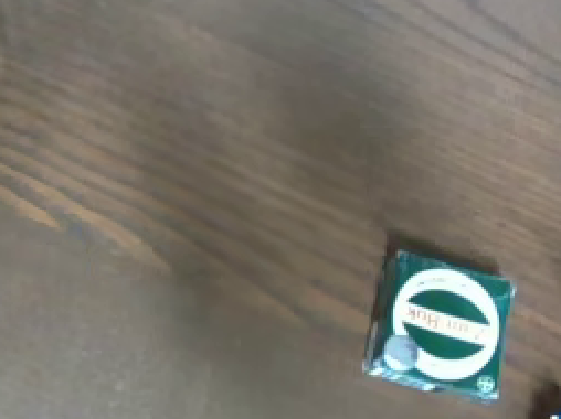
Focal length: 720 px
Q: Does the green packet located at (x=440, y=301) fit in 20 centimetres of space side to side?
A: yes
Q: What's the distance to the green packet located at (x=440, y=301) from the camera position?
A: Approximately 36.0 centimetres.
